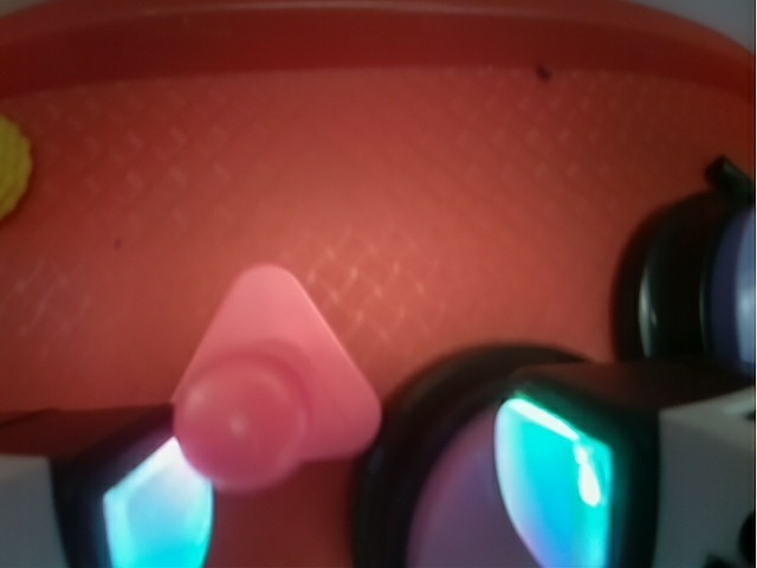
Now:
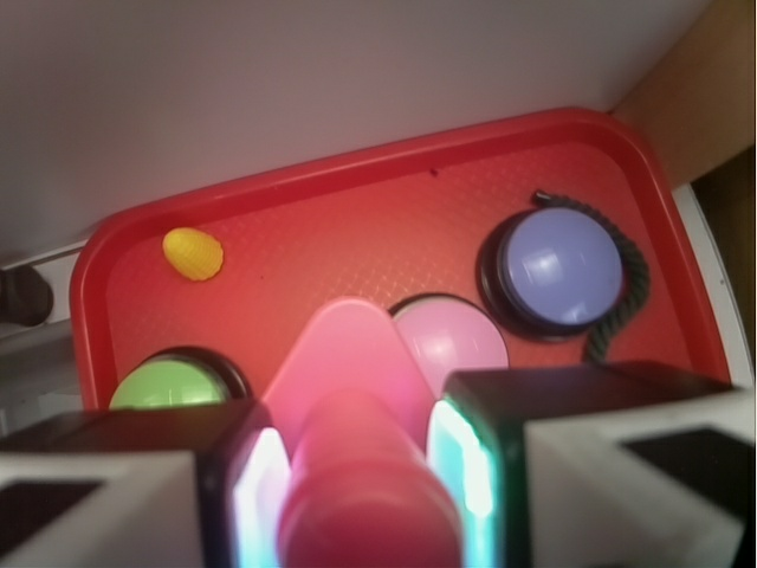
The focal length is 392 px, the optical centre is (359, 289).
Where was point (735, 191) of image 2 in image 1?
out of view
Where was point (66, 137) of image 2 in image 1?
out of view
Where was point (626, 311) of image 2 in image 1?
out of view
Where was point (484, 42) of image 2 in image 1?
out of view
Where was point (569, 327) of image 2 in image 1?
out of view
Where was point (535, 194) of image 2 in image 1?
[718, 165]
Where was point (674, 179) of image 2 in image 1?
out of view
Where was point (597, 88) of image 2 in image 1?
out of view
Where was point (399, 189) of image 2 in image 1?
[471, 93]
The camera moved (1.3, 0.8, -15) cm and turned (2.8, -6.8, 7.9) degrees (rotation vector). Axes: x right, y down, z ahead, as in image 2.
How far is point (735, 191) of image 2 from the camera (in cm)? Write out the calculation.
Same point in image 1: out of view, so can't triangulate
Estimated depth ≈ 25.1 cm
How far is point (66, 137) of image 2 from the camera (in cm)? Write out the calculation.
Same point in image 1: out of view, so can't triangulate
Estimated depth ≈ 18.2 cm
